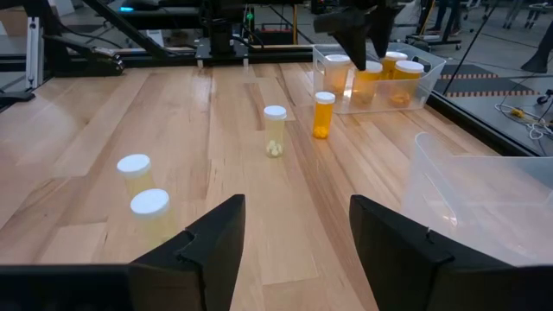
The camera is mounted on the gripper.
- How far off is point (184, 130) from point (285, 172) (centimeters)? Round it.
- Best guess: 18 cm.
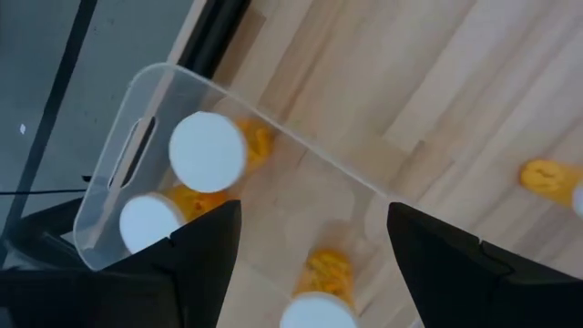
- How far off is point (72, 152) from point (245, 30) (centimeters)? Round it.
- Best guess: 144 cm.
